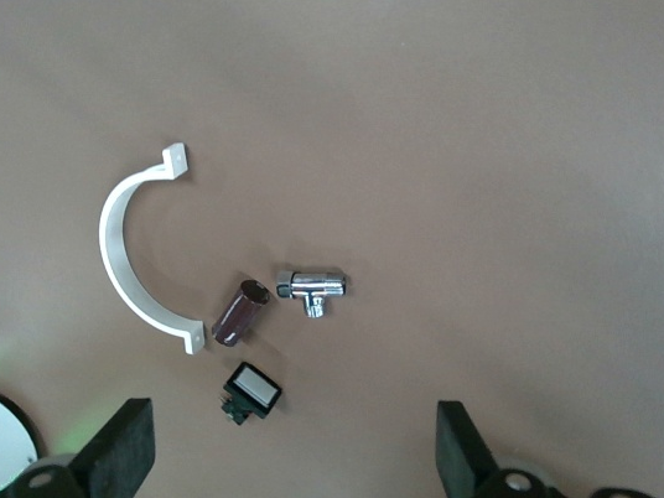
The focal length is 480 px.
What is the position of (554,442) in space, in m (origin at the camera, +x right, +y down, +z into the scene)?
(0.192, 0.168, 0.416)

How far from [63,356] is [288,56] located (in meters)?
0.43

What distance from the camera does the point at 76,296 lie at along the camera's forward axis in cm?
50.9

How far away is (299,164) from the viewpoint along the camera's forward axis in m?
0.39

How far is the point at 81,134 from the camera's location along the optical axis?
44.1 cm

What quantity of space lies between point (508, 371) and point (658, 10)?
0.912 feet

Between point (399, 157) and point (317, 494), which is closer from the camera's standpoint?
point (399, 157)

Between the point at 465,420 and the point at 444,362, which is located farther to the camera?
the point at 444,362

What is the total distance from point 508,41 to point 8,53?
0.43 meters

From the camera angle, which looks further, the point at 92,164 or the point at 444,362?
the point at 92,164

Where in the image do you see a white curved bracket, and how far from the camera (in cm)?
(114, 245), 45.8 cm

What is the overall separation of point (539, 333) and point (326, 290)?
0.18 meters

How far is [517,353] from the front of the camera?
1.304 ft

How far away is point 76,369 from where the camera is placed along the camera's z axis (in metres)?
0.55

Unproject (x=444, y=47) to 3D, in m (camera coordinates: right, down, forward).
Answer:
(0.079, -0.142, 0.337)

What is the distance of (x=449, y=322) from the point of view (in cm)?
40.4

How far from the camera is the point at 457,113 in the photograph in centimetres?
34.9

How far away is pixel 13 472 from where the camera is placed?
1.897 feet
